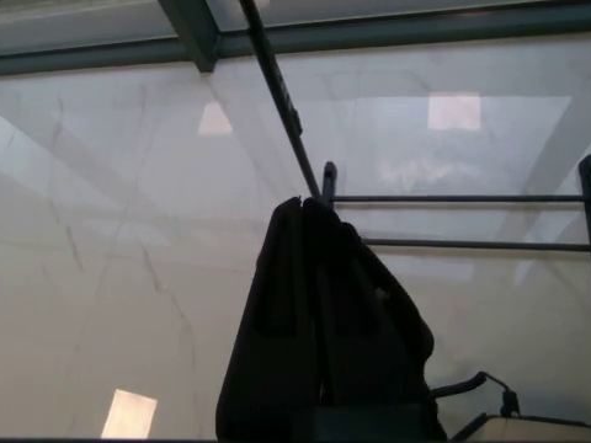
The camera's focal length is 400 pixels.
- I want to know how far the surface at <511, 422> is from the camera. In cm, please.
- Around 76.6 cm
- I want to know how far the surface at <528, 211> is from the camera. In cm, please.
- Around 114.9 cm
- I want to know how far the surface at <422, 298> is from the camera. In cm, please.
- Around 111.6 cm
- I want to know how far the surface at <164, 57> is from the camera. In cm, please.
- Around 167.6 cm
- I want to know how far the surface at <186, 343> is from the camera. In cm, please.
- Around 119.3 cm
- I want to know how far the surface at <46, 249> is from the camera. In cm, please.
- Around 143.9 cm
